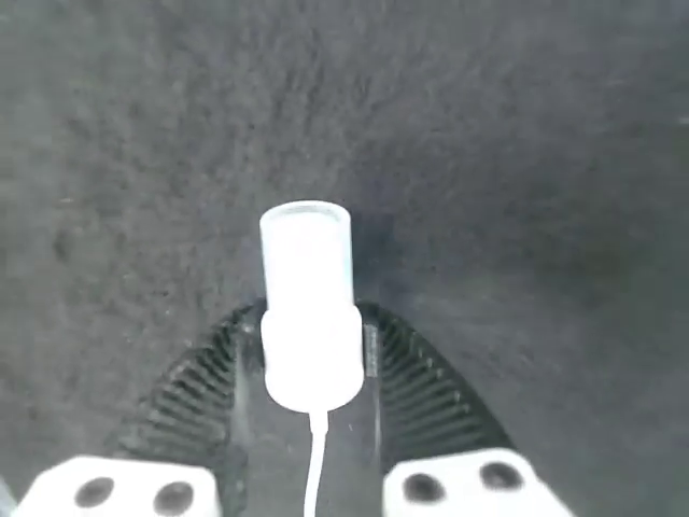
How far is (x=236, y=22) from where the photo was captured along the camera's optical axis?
0.346ft

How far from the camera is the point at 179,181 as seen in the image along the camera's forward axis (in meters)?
0.124

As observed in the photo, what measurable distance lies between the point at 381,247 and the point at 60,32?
8.9 centimetres

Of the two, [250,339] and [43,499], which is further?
[250,339]

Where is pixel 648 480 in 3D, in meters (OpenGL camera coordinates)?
(0.101, -0.076, -0.166)

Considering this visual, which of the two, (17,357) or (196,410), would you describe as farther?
(17,357)

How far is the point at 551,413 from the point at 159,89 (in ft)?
0.476

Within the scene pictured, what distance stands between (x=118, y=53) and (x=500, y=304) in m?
0.114

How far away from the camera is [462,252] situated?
130mm

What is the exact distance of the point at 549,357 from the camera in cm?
14.5

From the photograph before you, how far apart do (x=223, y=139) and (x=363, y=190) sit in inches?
1.43

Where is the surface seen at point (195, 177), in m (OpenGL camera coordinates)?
(-0.040, 0.021, -0.123)

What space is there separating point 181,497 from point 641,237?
0.120 metres

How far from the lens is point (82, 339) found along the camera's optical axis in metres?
0.149

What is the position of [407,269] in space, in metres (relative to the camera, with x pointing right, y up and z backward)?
(0.015, -0.003, -0.133)

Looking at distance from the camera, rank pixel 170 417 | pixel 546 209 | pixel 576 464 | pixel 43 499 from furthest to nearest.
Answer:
pixel 576 464
pixel 546 209
pixel 170 417
pixel 43 499

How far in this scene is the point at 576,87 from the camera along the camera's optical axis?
109 mm

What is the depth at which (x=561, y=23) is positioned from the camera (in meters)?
0.103

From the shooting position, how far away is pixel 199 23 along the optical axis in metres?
0.106

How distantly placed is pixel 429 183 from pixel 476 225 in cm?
1.7

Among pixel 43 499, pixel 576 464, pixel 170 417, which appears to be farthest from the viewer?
pixel 576 464

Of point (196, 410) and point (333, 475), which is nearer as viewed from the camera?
point (196, 410)

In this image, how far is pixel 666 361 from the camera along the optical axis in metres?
0.143
